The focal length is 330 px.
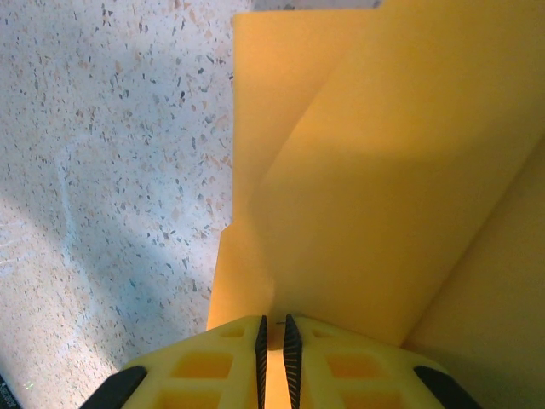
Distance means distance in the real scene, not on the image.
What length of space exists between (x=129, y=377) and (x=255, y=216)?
0.151 feet

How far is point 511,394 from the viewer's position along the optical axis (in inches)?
2.50

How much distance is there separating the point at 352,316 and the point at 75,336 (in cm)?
20.5

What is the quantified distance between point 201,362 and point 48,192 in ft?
0.542

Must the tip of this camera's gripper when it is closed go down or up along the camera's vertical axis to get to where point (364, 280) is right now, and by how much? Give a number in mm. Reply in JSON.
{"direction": "up", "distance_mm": 18}

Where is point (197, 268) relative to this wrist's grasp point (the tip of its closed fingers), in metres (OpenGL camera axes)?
(-0.027, 0.014, -0.021)

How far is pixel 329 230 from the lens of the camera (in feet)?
0.252

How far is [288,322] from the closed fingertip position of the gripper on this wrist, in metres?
0.008

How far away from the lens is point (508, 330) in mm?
61

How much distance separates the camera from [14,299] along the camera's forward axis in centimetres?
29.1

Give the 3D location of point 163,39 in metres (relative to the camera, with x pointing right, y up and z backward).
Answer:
(-0.034, 0.051, -0.100)

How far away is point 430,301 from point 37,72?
19.3 cm

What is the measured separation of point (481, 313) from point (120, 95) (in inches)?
5.00

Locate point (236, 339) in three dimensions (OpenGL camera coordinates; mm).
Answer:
(-8, -29, -74)

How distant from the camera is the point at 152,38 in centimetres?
10.3

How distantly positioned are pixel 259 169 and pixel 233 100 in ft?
0.065

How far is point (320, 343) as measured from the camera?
0.234ft

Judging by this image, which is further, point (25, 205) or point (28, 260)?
point (28, 260)

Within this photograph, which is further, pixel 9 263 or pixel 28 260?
pixel 9 263

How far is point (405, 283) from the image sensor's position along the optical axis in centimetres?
7.0

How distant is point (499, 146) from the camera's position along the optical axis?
0.055 metres

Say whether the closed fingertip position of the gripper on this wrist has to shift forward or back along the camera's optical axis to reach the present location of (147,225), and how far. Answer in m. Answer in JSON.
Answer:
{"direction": "forward", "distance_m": 0.035}

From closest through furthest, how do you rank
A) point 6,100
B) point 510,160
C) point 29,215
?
point 510,160 < point 6,100 < point 29,215

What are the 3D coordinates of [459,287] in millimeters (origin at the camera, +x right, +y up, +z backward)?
(36, -16, -65)

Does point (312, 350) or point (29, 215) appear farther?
point (29, 215)

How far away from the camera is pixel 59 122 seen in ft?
0.514

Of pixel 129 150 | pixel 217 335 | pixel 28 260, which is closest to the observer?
pixel 217 335
